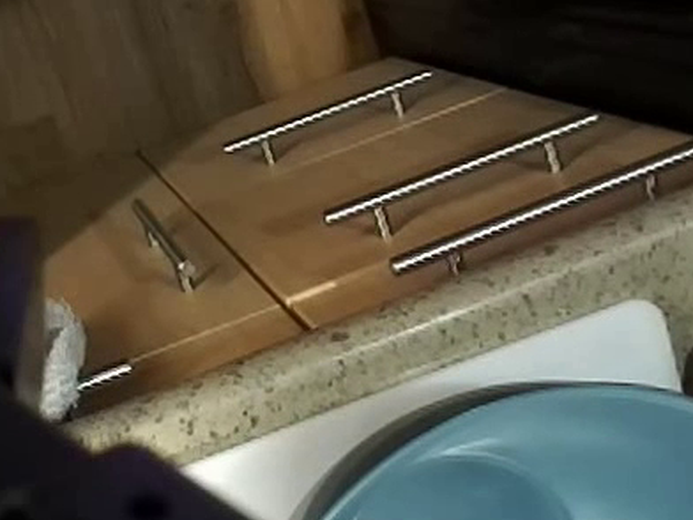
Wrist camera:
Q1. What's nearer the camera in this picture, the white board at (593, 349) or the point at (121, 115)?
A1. white board at (593, 349)

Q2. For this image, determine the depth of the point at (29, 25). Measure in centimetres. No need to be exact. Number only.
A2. 140

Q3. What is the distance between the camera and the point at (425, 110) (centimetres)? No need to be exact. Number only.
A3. 116

